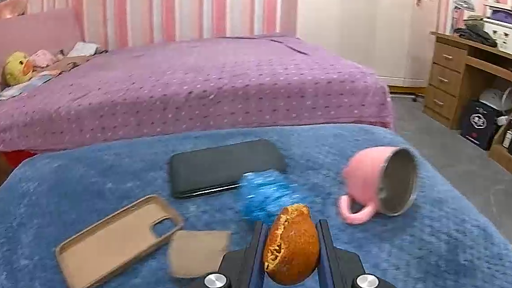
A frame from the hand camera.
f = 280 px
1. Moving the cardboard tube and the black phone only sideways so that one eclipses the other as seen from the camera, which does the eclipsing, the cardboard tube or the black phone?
the cardboard tube
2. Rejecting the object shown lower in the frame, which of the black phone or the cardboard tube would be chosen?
the black phone
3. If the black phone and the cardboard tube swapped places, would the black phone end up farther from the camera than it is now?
no
